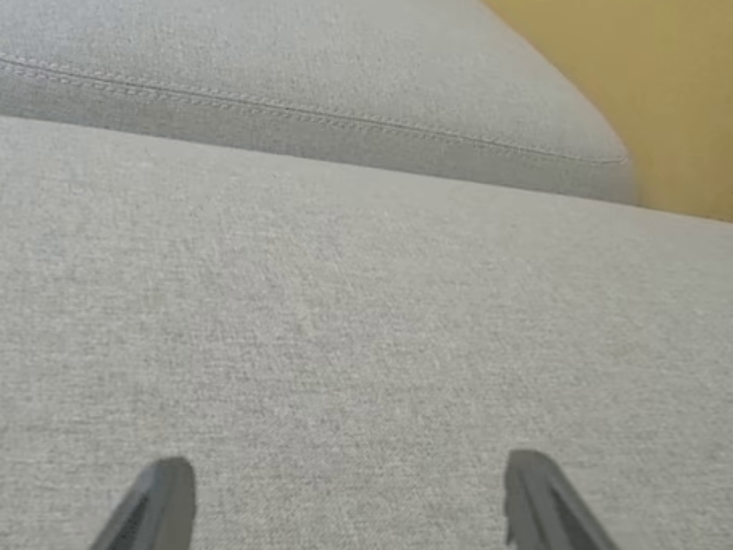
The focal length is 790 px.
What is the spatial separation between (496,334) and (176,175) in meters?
0.142

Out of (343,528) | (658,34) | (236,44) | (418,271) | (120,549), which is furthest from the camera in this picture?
(658,34)

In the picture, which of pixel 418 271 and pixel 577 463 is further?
pixel 418 271

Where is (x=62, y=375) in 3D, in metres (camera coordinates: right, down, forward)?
(-0.076, 0.025, 0.194)

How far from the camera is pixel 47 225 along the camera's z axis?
0.255 metres

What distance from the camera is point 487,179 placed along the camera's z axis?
0.614 meters

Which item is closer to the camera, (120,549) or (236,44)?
(120,549)

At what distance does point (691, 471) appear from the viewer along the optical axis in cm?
22.7

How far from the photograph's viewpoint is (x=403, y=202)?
1.150ft

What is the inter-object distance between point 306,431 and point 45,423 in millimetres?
63

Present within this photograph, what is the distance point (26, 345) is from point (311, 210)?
142mm

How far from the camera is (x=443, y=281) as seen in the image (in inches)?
11.26

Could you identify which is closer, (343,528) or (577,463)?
(343,528)

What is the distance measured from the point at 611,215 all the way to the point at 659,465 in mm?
210

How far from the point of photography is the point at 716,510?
21.5 centimetres

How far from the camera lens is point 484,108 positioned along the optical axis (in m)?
0.617

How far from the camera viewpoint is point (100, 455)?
17.4 centimetres

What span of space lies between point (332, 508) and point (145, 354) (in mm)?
68

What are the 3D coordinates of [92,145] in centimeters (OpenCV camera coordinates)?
(-11.0, -5.1, 32.7)

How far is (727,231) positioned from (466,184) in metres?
0.163

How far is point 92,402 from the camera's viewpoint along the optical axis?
18.8 centimetres

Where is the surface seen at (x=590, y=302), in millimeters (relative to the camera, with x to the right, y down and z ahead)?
(85, 11, 303)

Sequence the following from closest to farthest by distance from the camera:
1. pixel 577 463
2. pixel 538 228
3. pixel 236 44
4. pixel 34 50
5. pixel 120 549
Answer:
pixel 120 549 < pixel 577 463 < pixel 538 228 < pixel 34 50 < pixel 236 44
